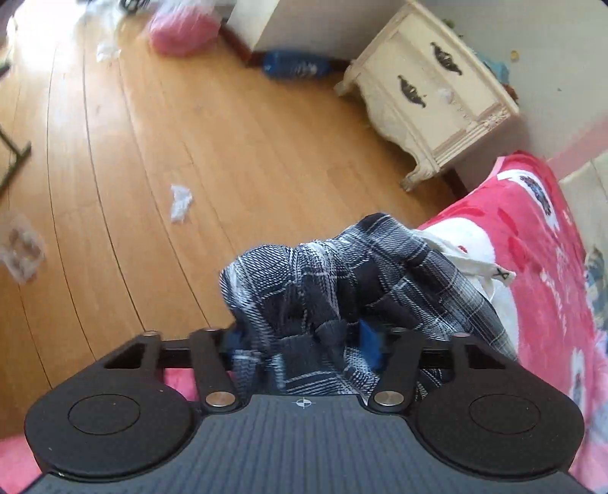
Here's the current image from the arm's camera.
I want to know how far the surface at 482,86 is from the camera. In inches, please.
24.1 in.

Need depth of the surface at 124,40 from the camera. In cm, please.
66.7 cm.

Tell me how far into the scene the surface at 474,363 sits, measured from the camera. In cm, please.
7.5 cm.

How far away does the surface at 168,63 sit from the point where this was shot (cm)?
72.0 cm.

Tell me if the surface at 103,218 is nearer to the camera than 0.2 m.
Nope.

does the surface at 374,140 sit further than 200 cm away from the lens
Nope.

